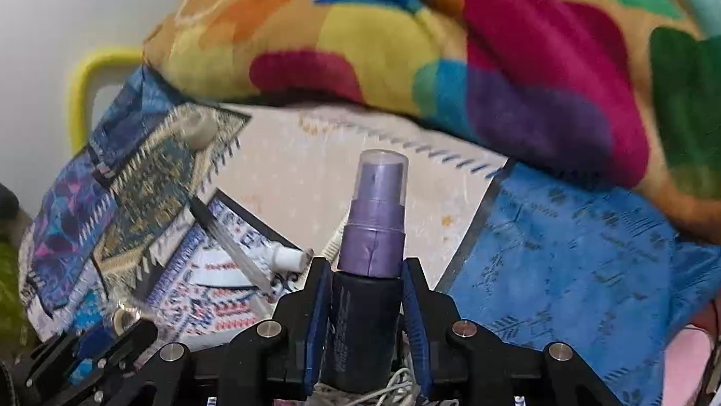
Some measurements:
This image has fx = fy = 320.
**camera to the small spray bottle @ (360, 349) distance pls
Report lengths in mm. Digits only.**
97

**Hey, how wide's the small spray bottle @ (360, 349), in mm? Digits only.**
22

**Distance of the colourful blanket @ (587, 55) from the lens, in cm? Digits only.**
17

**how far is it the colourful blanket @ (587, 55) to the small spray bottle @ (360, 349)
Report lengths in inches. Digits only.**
9

